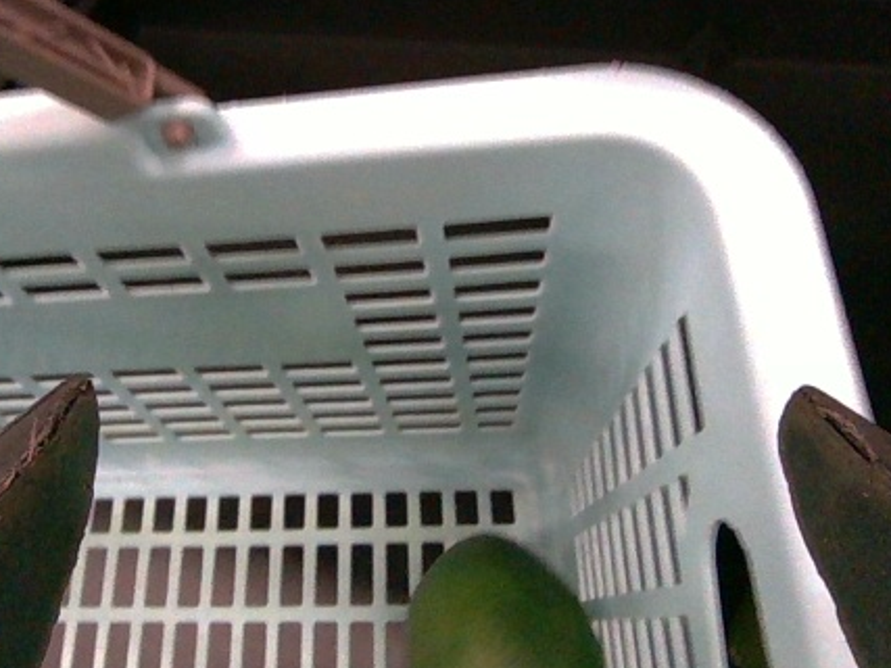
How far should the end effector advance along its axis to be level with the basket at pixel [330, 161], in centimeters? 8.6
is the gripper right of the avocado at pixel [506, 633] No
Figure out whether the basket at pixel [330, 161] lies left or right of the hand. left
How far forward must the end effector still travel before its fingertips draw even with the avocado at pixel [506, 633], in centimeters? 8.9
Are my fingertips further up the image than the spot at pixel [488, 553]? Yes
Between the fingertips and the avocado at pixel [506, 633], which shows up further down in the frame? The avocado at pixel [506, 633]
